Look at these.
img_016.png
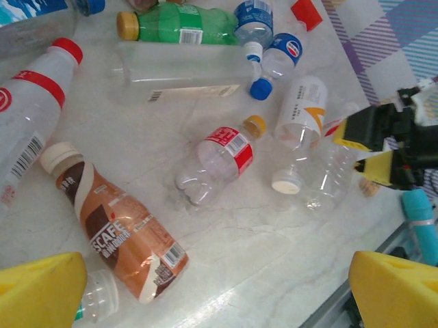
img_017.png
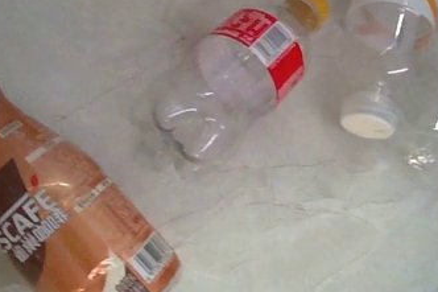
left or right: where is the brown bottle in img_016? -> Left
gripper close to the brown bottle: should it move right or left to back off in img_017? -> Right
